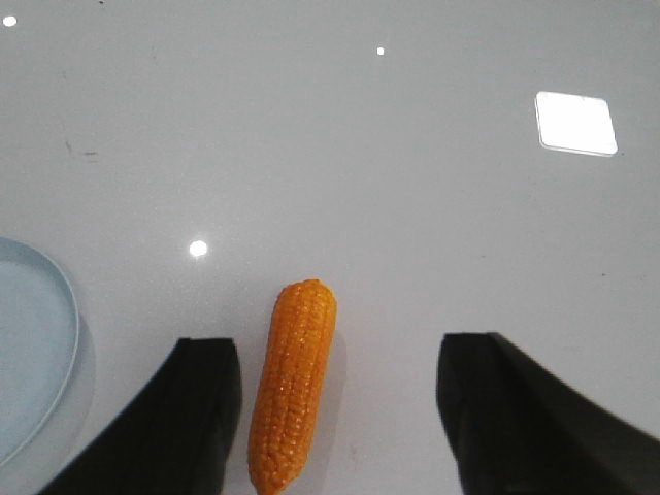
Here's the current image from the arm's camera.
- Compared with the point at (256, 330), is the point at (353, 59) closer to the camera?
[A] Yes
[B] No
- [B] No
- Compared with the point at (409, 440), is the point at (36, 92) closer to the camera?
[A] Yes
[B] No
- [B] No
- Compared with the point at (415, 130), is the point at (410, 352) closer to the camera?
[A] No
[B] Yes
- [B] Yes
